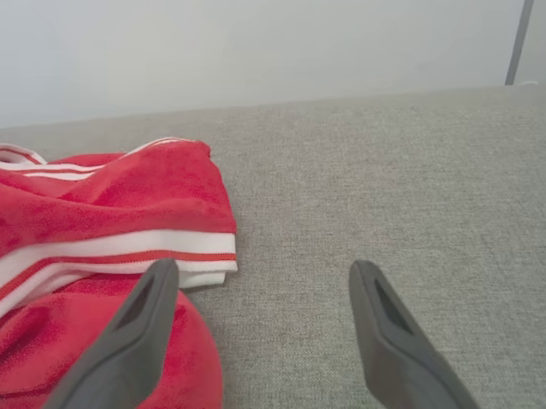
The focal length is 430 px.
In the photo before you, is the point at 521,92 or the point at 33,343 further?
the point at 521,92

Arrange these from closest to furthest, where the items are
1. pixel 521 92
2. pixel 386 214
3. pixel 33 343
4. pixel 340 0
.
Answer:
pixel 33 343
pixel 386 214
pixel 521 92
pixel 340 0

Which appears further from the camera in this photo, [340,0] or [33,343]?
[340,0]

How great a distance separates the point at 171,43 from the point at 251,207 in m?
0.359

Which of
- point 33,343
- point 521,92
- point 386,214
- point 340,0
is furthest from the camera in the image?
point 340,0

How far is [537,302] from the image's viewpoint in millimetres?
174

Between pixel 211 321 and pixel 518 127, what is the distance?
0.239 m

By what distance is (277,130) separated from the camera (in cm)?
31.9

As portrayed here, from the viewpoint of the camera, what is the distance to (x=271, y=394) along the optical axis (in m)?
0.151

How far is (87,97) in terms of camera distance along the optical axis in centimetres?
56.3

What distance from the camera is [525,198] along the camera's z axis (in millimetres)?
227

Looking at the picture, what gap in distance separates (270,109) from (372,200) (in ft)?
0.527

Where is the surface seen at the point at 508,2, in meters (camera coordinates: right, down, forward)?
(0.254, -0.218, 0.482)

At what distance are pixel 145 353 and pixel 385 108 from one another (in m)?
0.303

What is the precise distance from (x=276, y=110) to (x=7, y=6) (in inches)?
14.82

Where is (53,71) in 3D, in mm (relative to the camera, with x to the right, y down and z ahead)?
(-276, -168, 544)

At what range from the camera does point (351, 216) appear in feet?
0.737

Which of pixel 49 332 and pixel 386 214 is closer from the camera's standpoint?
pixel 49 332

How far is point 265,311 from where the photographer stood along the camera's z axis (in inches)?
7.04

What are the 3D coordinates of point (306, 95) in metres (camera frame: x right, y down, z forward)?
(0.041, -0.135, 0.550)

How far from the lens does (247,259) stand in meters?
0.204

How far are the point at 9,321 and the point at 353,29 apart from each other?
46.8 centimetres

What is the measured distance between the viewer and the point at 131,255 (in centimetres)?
17.2
